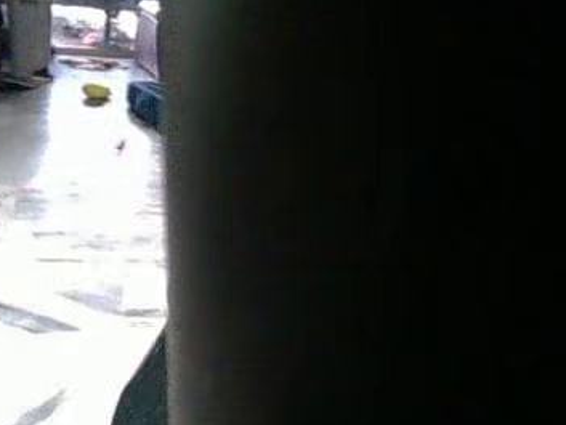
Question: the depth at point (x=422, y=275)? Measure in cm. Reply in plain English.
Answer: In this image, the depth of point (x=422, y=275) is roughly 6.6 centimetres.

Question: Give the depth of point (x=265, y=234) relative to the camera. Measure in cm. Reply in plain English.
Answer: Looking through the camera, point (x=265, y=234) is about 6.5 centimetres away.

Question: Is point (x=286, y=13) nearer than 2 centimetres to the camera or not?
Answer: No.

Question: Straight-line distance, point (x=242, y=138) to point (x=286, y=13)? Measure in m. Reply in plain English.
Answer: Straight-line distance, point (x=242, y=138) to point (x=286, y=13): 0.012 metres.

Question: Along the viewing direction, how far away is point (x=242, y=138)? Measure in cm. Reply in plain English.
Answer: Point (x=242, y=138) lies at roughly 6.3 centimetres from the camera.

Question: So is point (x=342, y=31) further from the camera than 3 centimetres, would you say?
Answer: Yes.

